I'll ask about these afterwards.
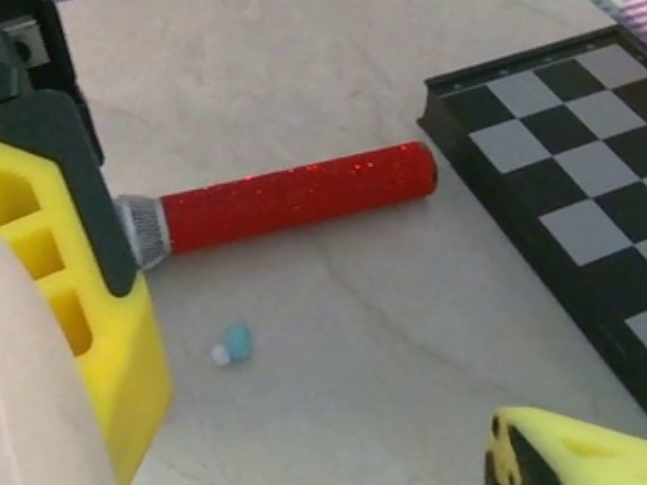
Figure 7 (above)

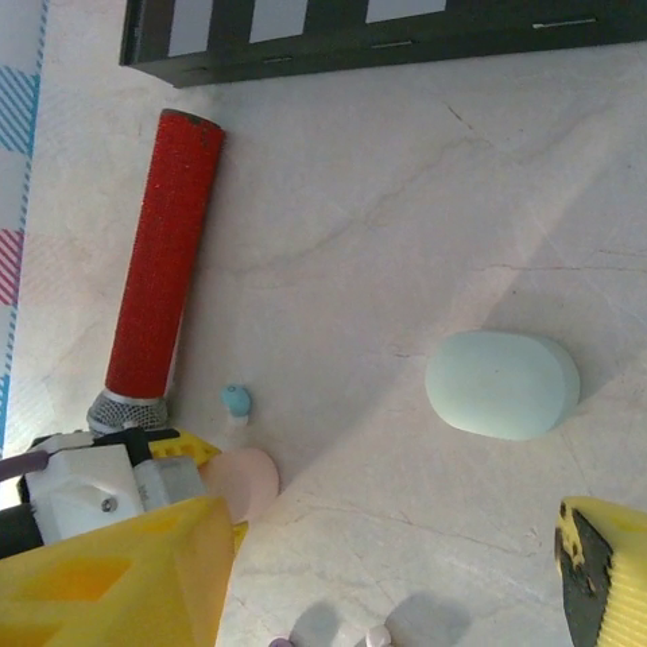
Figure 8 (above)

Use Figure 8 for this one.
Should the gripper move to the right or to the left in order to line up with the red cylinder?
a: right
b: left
b
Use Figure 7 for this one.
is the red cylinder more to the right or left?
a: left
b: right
a
